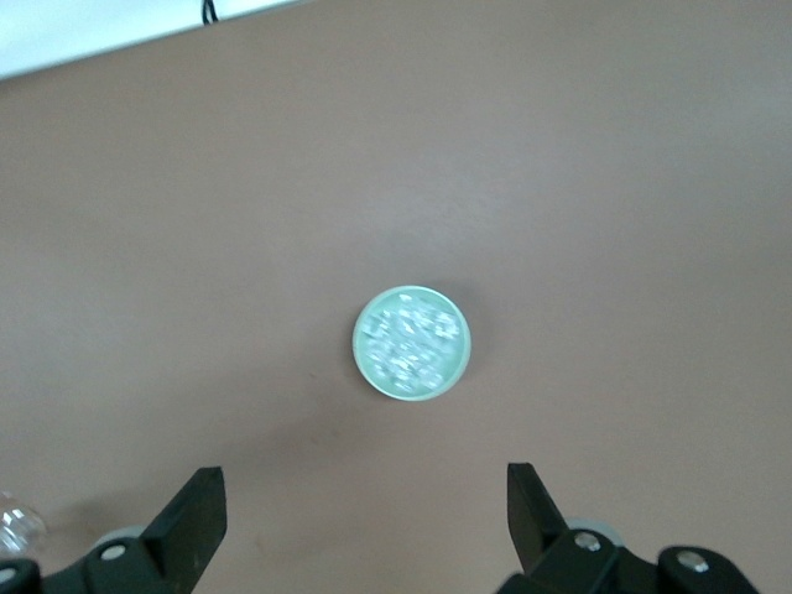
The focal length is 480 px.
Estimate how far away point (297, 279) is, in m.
0.599
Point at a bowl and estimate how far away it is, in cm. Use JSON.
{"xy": [411, 343], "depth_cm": 57.8}
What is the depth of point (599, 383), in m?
0.624
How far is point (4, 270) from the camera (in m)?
0.582
